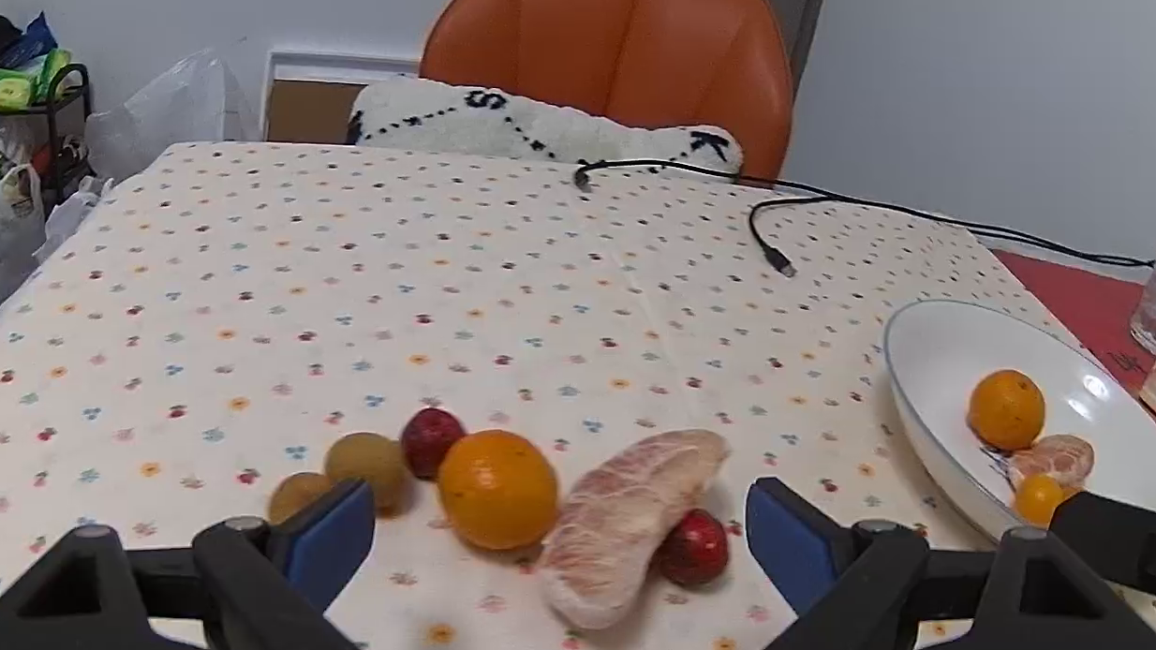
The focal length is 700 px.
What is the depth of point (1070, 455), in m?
0.27
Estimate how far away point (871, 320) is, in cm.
40.5
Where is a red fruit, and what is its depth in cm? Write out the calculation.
Pixel: (692, 553)
Edge pixels: (671, 581), (720, 523)
Apparent span = sqrt((720 - 671)^2 + (581 - 523)^2) = 76 px
Real span: about 2.5 cm
Depth = focal length * real span / apparent span = 700 * 2.5 / 76 = 23.0 cm
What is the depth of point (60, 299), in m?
0.28
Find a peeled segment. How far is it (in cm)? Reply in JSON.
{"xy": [619, 510], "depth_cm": 21.5}
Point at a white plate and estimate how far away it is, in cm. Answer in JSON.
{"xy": [942, 350], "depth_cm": 34.7}
